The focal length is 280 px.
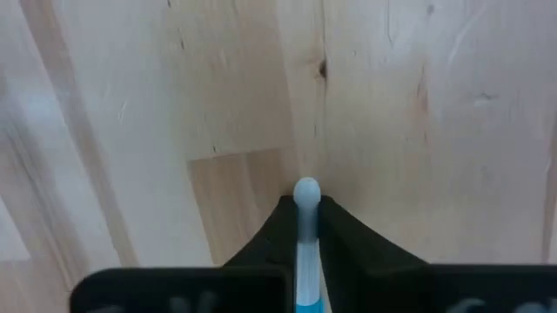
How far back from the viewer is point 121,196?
10.2cm

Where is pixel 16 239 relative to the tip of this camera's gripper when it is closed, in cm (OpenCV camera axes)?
(-11.4, 1.4, 0.2)

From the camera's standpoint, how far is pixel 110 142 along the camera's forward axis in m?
0.10

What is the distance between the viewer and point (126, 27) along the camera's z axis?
0.08 m

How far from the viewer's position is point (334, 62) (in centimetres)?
8.3

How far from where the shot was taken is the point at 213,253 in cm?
10.7

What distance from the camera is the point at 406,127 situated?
88mm

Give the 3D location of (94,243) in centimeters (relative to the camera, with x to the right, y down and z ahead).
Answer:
(-7.2, 3.3, 10.9)

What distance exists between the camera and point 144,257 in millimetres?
110

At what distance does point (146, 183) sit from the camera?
100 millimetres

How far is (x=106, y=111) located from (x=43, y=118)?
2.3 cm

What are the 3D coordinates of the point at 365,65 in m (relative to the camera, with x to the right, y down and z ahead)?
(0.026, -0.027, 0.083)

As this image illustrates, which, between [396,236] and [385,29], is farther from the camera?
[396,236]

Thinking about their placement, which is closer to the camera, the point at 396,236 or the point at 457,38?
the point at 457,38

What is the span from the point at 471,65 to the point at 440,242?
6.0 centimetres

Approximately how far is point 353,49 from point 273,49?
23mm

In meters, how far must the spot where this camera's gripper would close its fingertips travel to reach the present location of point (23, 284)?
0.12

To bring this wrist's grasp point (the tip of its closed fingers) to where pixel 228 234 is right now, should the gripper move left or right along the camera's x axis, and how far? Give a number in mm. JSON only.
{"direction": "left", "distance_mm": 29}

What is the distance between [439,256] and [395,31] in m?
0.08

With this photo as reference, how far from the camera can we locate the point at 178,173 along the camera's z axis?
0.320 feet

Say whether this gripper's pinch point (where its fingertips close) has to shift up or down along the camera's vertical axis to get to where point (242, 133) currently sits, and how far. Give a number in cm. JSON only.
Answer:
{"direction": "up", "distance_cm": 2.7}

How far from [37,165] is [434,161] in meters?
0.14

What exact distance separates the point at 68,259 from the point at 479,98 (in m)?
0.16

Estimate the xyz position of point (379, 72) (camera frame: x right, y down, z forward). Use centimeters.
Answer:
(3.0, -2.5, 8.3)
